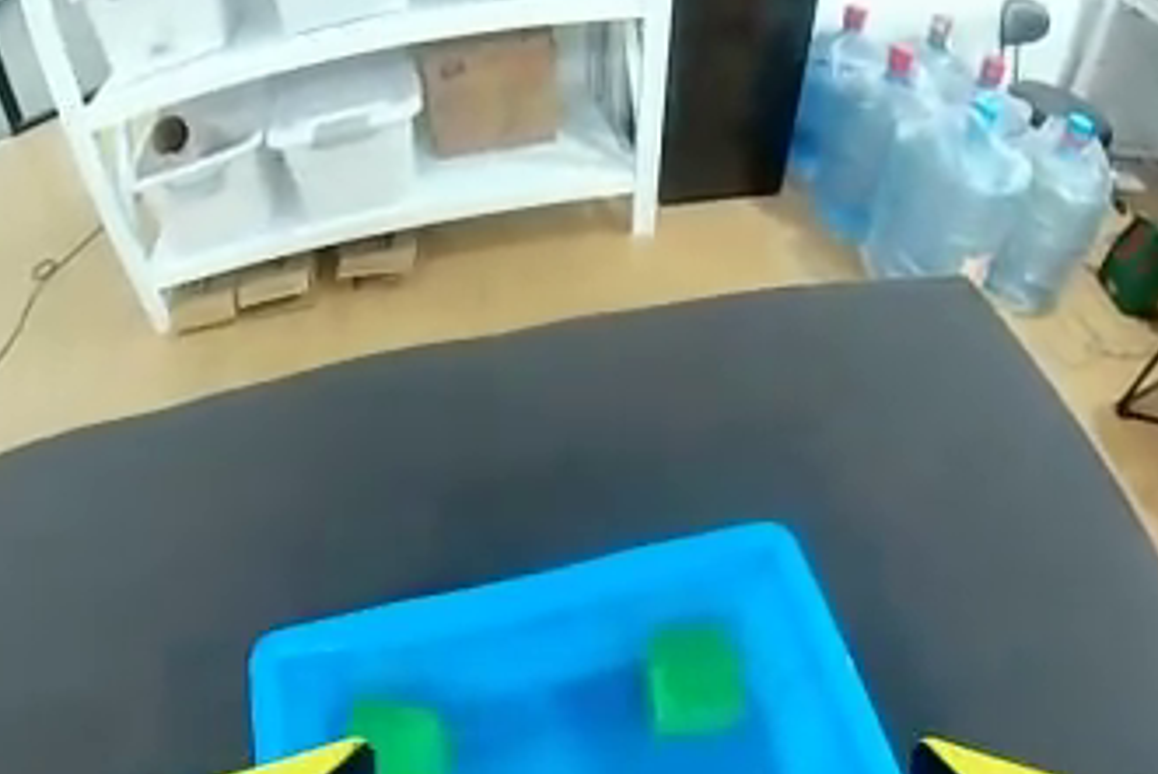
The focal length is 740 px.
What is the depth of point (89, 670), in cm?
24.6
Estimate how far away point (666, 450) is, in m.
0.335
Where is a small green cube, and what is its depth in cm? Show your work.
Position in the image: (697, 695)
Endpoints: (696, 625), (696, 733)
Span in the image = 733 - 625 = 108 px
Physical span ≈ 3.7 cm
Distance = focal length · physical span / span in the image = 740 · 3.7 / 108 = 25.4 cm
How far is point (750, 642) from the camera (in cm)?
24.9
